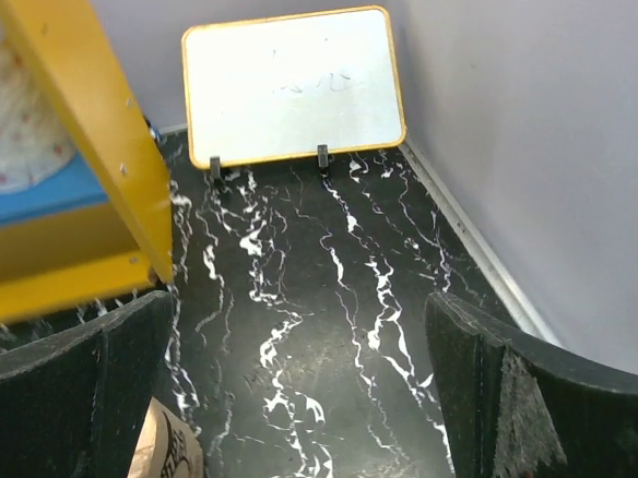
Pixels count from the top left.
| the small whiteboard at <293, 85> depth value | 0.604 m |
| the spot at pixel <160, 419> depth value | 0.283 m |
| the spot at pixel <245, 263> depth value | 0.504 m |
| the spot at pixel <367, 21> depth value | 0.611 m |
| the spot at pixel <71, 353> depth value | 0.087 m |
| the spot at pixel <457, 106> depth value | 0.521 m |
